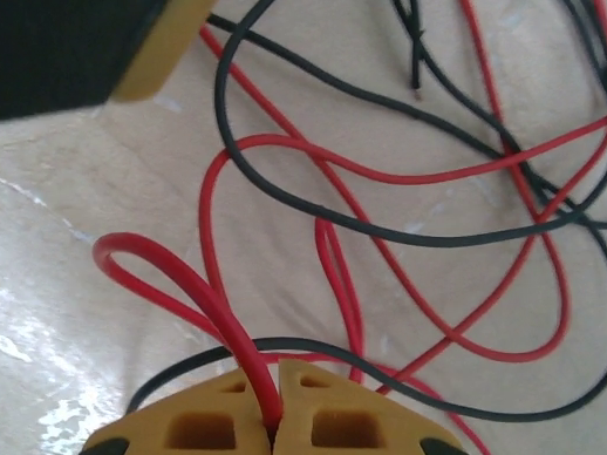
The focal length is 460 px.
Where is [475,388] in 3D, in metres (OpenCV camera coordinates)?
(0.069, 0.065, 0.192)

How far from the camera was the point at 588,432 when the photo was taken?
0.719ft

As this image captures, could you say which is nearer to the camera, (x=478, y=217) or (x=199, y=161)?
(x=199, y=161)

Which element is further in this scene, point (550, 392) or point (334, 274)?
point (550, 392)

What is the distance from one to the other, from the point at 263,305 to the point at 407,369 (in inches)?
2.52

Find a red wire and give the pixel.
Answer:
(247, 359)

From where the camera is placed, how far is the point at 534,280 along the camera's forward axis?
196 millimetres

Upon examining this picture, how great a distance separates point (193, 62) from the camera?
13.7cm

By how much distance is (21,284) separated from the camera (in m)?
0.128

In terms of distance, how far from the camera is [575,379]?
212 mm

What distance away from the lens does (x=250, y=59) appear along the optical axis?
14.2 centimetres

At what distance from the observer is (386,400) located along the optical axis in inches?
3.03

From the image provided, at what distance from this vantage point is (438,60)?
166mm

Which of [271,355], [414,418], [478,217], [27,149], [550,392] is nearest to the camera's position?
[414,418]

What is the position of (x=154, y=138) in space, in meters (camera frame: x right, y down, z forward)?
(-0.045, -0.027, 0.136)

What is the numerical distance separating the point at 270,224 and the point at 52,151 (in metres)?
0.069

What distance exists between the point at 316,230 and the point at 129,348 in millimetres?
71

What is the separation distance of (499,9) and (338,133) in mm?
79
